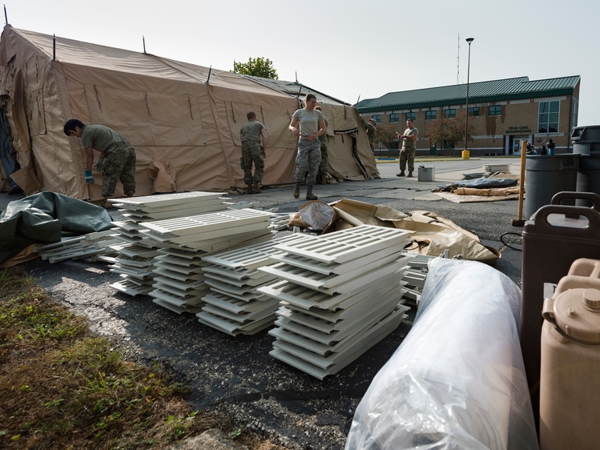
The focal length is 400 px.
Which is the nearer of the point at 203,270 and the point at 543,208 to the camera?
the point at 543,208

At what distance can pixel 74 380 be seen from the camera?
2063 millimetres

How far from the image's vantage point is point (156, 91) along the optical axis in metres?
9.49

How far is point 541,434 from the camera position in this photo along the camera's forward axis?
108cm

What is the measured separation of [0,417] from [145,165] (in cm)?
796

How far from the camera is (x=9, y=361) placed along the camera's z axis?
7.64 feet

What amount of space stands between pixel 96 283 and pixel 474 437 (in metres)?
3.54

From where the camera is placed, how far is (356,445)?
1.21 metres

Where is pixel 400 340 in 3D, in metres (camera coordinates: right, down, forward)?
(0.60, 0.69, 2.35)

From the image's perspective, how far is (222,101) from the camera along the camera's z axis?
1058 cm

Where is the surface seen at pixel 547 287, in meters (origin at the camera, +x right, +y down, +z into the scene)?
(0.83, 0.21, 1.27)

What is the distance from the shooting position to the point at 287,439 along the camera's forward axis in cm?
161

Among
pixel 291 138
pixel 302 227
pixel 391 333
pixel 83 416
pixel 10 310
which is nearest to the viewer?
pixel 83 416

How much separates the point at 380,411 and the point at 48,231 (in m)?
4.29

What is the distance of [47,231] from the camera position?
14.3 ft

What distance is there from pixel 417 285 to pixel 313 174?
566 cm

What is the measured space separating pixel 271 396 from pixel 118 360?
931 mm

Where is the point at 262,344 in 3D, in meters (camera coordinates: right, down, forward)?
(-0.22, 0.72, 2.42)

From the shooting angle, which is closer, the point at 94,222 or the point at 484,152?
the point at 94,222

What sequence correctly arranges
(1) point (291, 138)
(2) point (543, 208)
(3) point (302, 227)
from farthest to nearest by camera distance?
(1) point (291, 138) > (3) point (302, 227) > (2) point (543, 208)

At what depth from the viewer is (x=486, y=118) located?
4208 centimetres

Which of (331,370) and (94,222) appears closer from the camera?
(331,370)

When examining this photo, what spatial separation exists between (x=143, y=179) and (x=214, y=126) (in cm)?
228
